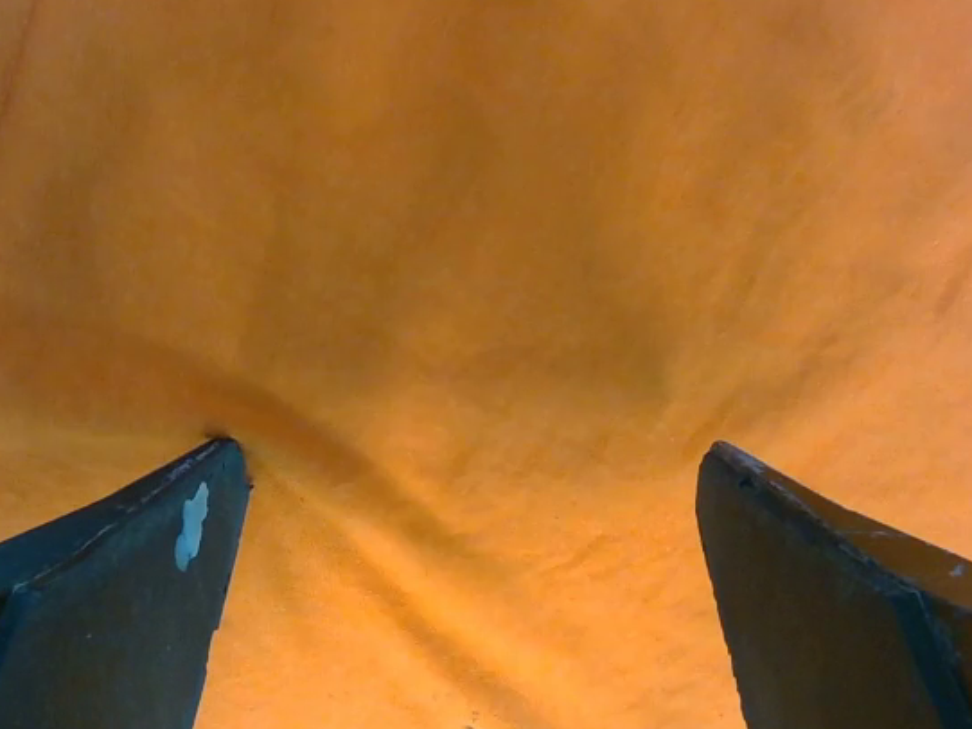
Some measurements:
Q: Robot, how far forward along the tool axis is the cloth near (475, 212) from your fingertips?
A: about 28 millimeters
